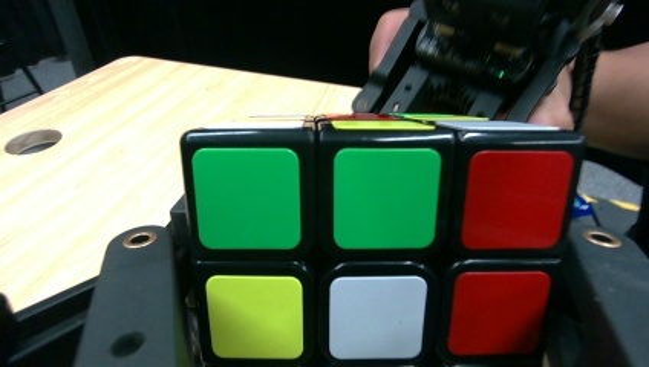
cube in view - yes
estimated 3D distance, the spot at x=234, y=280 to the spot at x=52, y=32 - 96.1 inches
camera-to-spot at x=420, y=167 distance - 2.5 inches
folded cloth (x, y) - not in this picture
